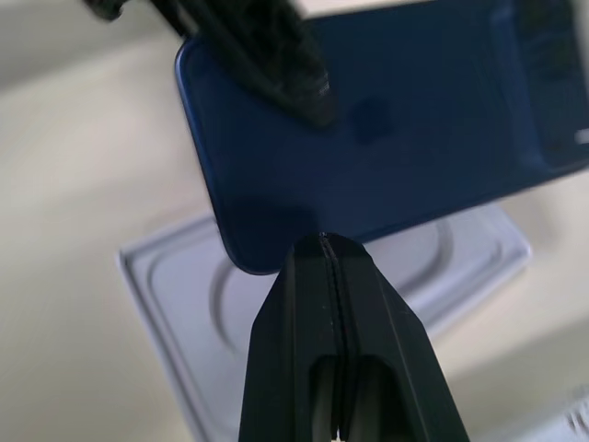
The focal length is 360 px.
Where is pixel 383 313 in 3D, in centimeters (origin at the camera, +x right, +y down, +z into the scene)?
(1.7, 1.7, 6.5)

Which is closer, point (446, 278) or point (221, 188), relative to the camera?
point (221, 188)

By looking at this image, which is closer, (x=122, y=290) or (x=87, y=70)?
(x=122, y=290)

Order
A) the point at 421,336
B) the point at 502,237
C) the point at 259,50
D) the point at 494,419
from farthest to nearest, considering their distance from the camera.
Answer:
1. the point at 502,237
2. the point at 494,419
3. the point at 259,50
4. the point at 421,336

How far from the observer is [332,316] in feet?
0.210

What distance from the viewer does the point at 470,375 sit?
155 millimetres

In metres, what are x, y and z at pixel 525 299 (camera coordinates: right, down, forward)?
(0.113, 0.038, 0.173)

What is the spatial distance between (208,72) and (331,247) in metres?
0.066

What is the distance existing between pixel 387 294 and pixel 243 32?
0.084 m

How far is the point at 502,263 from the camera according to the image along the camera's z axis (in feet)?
0.588

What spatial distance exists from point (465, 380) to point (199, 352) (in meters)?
0.112

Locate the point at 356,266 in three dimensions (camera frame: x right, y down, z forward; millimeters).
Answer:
(14, 9, 75)

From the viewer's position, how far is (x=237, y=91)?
0.366 feet

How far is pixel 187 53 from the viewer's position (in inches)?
4.23

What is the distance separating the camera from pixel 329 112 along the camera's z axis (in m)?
0.113

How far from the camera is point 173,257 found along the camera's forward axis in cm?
16.0

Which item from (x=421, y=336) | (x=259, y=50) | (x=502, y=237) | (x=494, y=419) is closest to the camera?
(x=421, y=336)

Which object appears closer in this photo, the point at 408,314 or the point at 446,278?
the point at 408,314

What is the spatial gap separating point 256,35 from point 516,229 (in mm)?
163

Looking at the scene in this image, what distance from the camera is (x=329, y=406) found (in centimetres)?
6.0

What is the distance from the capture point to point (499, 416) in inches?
5.77

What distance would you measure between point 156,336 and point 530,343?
16.4cm

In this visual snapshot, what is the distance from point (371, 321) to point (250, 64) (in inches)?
3.05
